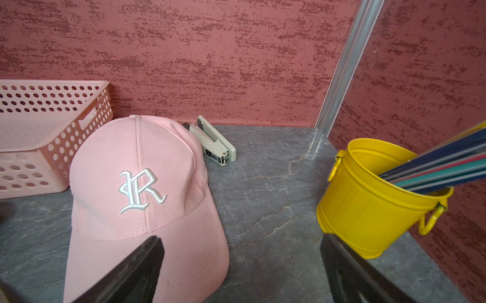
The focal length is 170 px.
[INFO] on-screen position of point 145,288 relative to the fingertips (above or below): below
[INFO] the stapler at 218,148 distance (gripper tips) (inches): 9.6
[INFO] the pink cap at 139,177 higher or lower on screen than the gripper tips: higher
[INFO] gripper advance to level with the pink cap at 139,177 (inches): 3.3
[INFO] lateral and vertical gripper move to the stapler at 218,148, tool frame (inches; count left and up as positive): (1.7, -2.4)
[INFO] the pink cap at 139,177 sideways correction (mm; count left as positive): 108
